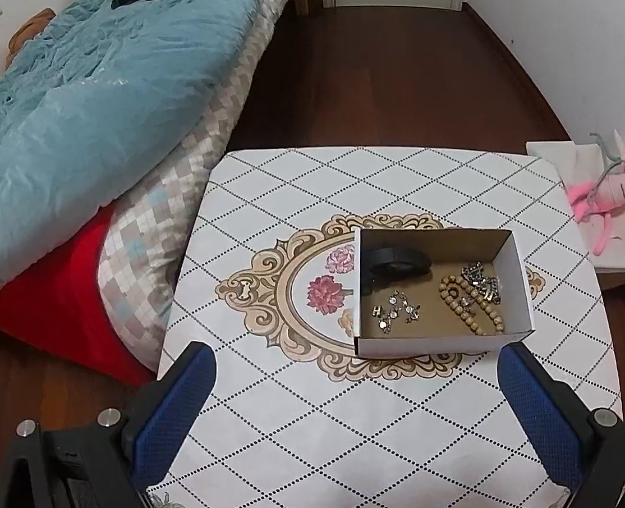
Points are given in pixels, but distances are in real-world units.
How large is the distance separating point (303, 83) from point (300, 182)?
43.21 inches

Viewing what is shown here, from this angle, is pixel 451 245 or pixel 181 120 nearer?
pixel 451 245

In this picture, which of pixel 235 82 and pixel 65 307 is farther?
pixel 235 82

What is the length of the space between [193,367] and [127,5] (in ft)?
5.139

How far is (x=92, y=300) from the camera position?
40.9cm

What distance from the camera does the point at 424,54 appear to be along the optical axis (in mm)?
1458

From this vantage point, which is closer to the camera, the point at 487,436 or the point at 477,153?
the point at 487,436

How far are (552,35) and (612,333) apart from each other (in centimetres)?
114.2

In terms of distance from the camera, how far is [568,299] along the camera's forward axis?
35.4 centimetres

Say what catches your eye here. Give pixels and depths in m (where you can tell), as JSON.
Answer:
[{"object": "bed", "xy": [88, 87], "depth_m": 0.427}, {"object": "black band", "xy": [399, 261]}, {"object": "table", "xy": [352, 452], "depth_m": 0.312}, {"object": "blue blanket", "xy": [71, 110], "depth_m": 0.402}, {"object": "little shiny chain", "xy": [396, 312]}, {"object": "small open cardboard box", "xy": [516, 267], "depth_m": 0.325}]

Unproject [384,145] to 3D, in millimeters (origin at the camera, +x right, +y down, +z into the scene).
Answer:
(246, -382, 1148)

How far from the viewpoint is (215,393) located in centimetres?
36.0

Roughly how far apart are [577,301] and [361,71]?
1.392 m

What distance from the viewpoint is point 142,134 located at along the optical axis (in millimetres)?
446

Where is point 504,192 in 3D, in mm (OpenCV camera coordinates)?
(282, -90, 448)

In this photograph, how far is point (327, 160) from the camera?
51.1 centimetres

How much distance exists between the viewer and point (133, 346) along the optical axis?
44.8 centimetres

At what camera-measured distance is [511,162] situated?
0.476 meters
